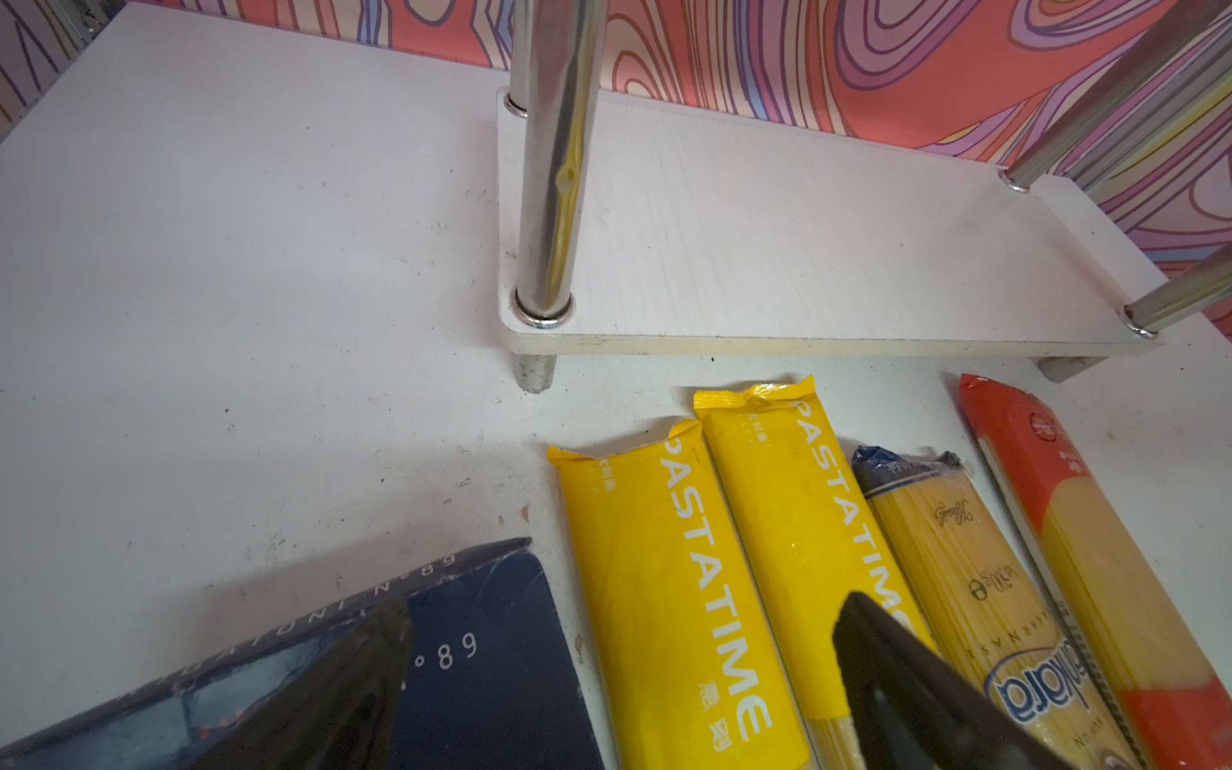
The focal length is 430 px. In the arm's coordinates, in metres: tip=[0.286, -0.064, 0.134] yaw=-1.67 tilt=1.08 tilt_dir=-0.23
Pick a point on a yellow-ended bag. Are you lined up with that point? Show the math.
Yellow-ended bag: pixel (699, 696)
Spot straight below the gripper: (571, 651)
Offset right in the image ≈ 0.059 m
Offset up in the image ≈ -0.012 m
Image right, in the arm's axes = (cos(yaw), sin(yaw)) = (cos(-1.67), sin(-1.67)) = (-0.099, -0.995)
Image up, in the arm's axes = (-sin(yaw), cos(yaw)) = (0.995, -0.099)
Move = offset right × image right + offset up × image up = 0.059 × (-0.099, -0.995) + (-0.012) × (0.995, -0.099) = (-0.018, -0.058) m
Goal = tip + move = (0.286, -0.064) + (-0.018, -0.058) = (0.268, -0.122) m
Distance to move = √((-0.018)² + (-0.058)²) = 0.061 m
Lined up (within 0.02 m)? 0.061 ≥ 0.02, so no
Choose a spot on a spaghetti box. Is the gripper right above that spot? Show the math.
Spaghetti box: pixel (489, 707)
Spot straight below the gripper: (571, 651)
Offset right in the image ≈ -0.024 m
Offset up in the image ≈ -0.013 m
Image right, in the arm's axes = (cos(yaw), sin(yaw)) = (cos(-1.67), sin(-1.67)) = (-0.099, -0.995)
Image up, in the arm's axes = (-sin(yaw), cos(yaw)) = (0.995, -0.099)
Move = offset right × image right + offset up × image up = -0.024 × (-0.099, -0.995) + (-0.013) × (0.995, -0.099) = (-0.011, 0.025) m
Goal = tip + move = (0.286, -0.064) + (-0.011, 0.025) = (0.275, -0.039) m
Distance to move = √((-0.011)² + 0.025²) = 0.027 m
Lined up (within 0.02 m)? 0.027 ≥ 0.02, so no
